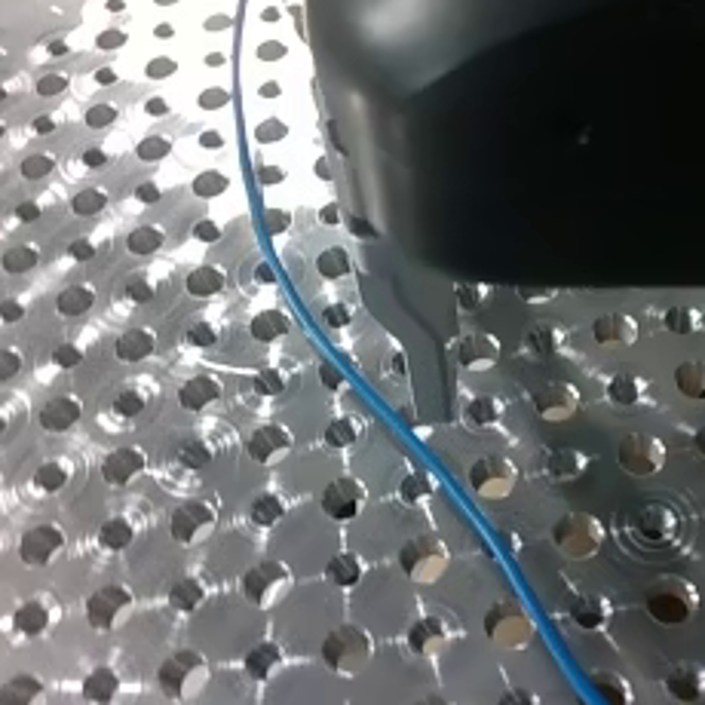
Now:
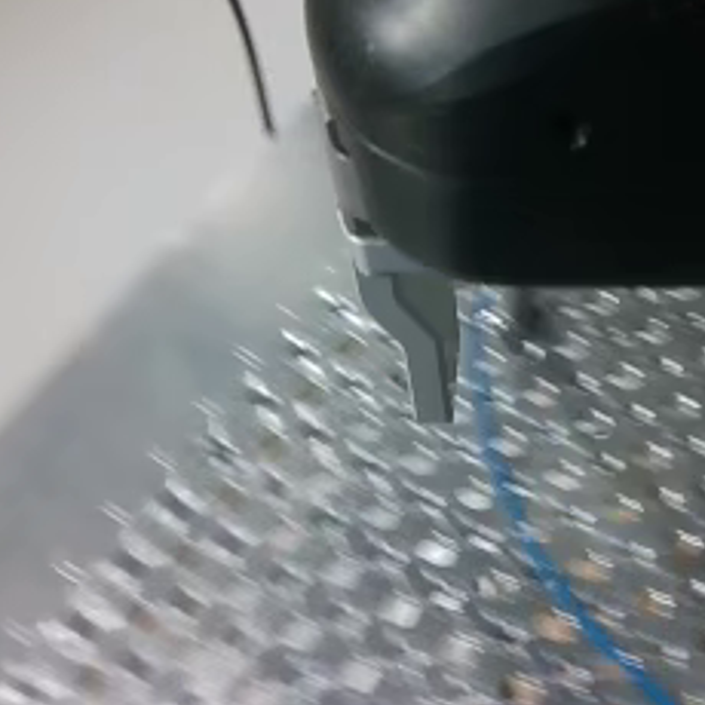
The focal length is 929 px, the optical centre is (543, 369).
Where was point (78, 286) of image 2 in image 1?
out of view
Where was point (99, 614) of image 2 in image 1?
out of view
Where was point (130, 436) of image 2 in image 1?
out of view
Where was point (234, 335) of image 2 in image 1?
out of view
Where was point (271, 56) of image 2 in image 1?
out of view
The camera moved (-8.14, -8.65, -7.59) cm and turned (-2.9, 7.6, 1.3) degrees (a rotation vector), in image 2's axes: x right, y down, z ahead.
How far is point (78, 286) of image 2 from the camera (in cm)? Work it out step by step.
Same point in image 1: out of view, so can't triangulate
Depth by eye ≈ 30.5 cm
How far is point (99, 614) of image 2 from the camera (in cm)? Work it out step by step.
Same point in image 1: out of view, so can't triangulate
Depth by eye ≈ 25.5 cm
